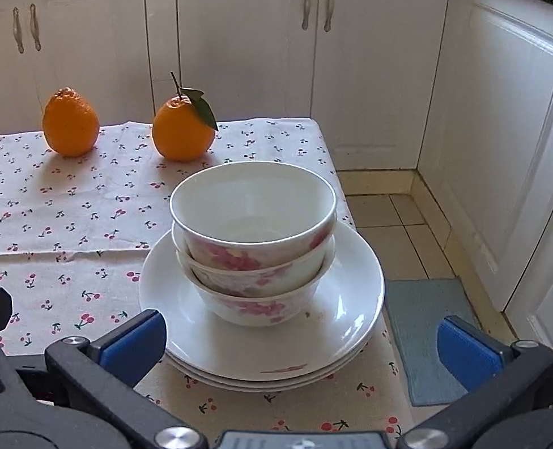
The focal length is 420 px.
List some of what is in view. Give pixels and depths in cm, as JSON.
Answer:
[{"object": "blue floor mat", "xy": [424, 329], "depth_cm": 99.8}]

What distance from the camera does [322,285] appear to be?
1.107 ft

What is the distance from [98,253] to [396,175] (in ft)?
3.889

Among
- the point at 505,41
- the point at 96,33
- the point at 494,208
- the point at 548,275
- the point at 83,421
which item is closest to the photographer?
the point at 83,421

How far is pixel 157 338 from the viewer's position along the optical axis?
127 mm

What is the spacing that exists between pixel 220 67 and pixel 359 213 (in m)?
0.638

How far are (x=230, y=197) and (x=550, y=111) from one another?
0.685 m

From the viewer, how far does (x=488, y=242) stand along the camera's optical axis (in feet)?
3.107

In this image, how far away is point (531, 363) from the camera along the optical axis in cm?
7.8

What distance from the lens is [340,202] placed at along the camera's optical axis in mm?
473

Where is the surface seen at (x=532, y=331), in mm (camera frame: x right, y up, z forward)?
(545, -233, 765)

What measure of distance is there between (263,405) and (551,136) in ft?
2.380

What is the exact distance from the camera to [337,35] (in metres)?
1.088

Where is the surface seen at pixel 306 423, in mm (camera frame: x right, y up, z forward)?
(19, -134, 263)

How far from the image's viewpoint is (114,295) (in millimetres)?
350

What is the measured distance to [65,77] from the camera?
3.578 feet

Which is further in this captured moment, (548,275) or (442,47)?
(442,47)

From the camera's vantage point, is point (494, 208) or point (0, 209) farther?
point (494, 208)
